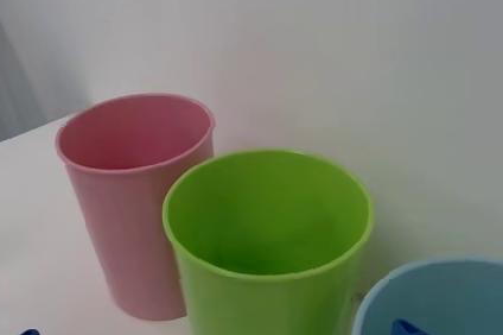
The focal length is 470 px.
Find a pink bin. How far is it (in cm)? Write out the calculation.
Pixel: (138, 146)
Opposite edges: (109, 288), (143, 94)
Apparent span = sqrt((143 - 109)^2 + (288 - 94)^2) = 197 px
Physical span: about 23.5 cm
Depth = focal length * physical span / apparent span = 470 * 23.5 / 197 = 56.1 cm
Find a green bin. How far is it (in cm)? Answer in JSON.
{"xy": [292, 317], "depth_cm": 33.6}
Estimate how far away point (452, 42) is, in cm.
35.2
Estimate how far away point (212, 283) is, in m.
0.329
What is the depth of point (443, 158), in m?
0.401
